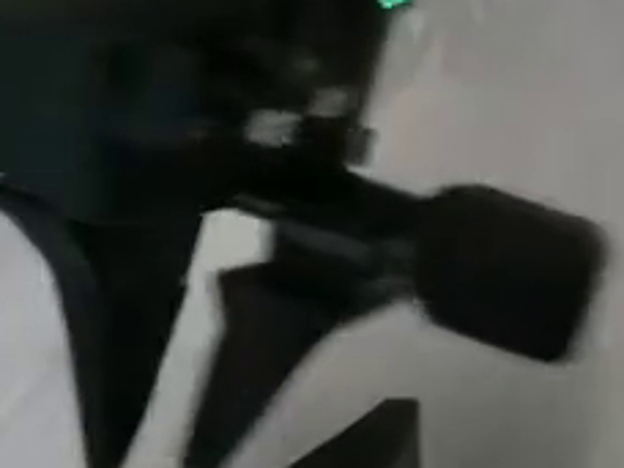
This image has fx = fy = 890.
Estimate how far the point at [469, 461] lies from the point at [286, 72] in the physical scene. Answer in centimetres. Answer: 12.4 cm
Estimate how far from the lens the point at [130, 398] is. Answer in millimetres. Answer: 244 mm
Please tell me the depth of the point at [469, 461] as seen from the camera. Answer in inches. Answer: 9.5 in
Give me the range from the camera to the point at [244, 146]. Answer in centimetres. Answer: 16.8 cm
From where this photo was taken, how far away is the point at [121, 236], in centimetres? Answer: 23.2 cm
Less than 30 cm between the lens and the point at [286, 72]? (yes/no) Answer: yes
